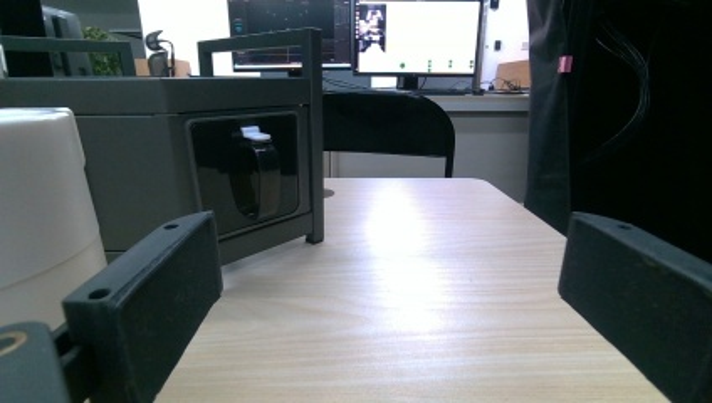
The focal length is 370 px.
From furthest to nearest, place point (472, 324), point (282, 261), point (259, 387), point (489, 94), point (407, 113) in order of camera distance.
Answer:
point (489, 94) → point (407, 113) → point (282, 261) → point (472, 324) → point (259, 387)

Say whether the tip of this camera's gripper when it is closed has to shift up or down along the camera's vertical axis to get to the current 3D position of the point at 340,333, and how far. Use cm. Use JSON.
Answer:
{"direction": "down", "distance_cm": 6.4}

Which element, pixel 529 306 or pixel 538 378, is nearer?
pixel 538 378

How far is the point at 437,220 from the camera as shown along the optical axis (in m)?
0.370

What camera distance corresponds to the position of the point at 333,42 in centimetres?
185.7

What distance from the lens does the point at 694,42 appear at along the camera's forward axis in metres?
1.050

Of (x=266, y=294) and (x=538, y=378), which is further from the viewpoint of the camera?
(x=266, y=294)

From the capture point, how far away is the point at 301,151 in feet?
0.891

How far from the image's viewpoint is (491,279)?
0.835ft

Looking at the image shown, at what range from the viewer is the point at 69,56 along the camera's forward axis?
363 millimetres

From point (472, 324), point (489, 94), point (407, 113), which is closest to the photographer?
point (472, 324)

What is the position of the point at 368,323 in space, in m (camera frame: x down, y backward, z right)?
(0.068, -0.205, 0.008)

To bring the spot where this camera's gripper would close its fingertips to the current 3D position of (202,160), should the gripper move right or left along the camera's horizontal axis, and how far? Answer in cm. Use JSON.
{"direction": "left", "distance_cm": 9.7}

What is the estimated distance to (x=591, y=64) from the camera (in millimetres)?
1224

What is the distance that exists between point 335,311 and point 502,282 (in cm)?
11.9

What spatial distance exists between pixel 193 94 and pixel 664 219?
1.475 metres

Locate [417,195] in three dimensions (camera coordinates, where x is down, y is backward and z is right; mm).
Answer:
(-7, -460, 78)

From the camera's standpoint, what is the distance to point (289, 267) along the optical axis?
0.889 feet

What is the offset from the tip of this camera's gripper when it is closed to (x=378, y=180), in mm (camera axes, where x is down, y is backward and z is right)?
(-37, -425, 26)

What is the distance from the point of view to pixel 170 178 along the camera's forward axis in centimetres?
19.9

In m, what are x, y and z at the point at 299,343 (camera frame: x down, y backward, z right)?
(0.073, -0.188, -0.028)

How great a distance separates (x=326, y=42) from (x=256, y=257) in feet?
5.863

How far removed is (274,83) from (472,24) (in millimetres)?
1812

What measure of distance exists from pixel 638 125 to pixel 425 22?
3.406 feet

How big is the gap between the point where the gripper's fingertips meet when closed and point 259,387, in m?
0.102

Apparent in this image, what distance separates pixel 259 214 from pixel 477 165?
156.5 centimetres

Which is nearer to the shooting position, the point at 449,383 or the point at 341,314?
the point at 449,383
